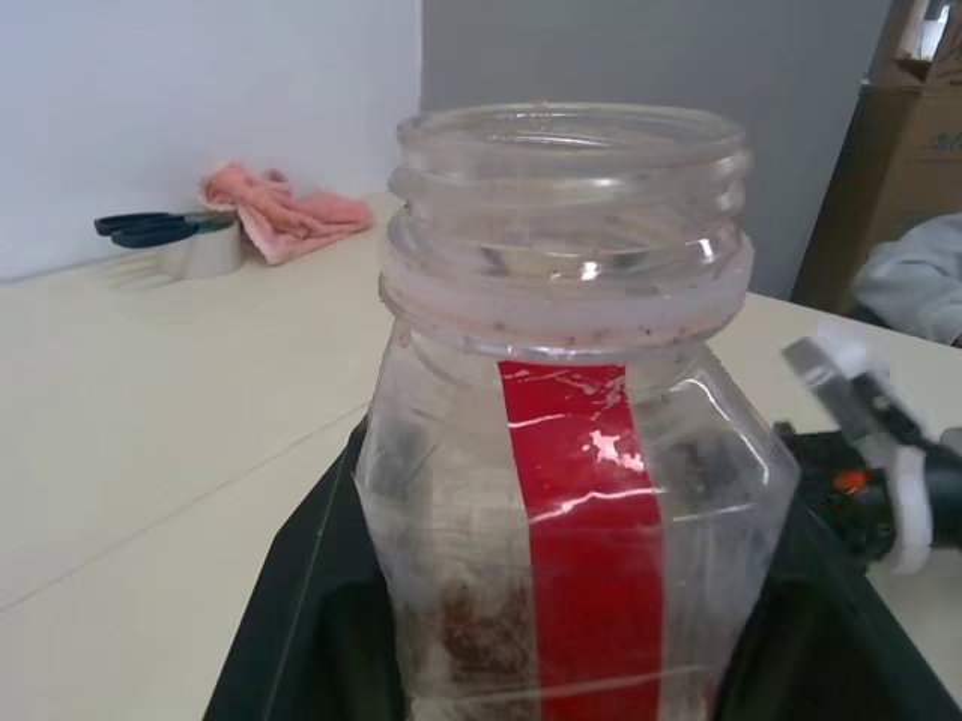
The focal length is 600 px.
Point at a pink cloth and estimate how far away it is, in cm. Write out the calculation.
Pixel: (289, 226)
Opposite edges: (200, 191), (337, 240)
Apparent size = √((337 − 200)² + (240 − 191)²) = 145 px
True size ≈ 14.5 cm
Depth = focal length × true size / apparent size = 600 × 14.5 / 145 = 60.0 cm
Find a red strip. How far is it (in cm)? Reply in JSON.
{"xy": [586, 484], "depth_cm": 5.8}
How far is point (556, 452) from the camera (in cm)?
6.1
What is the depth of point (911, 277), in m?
0.83
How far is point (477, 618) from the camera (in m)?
0.06
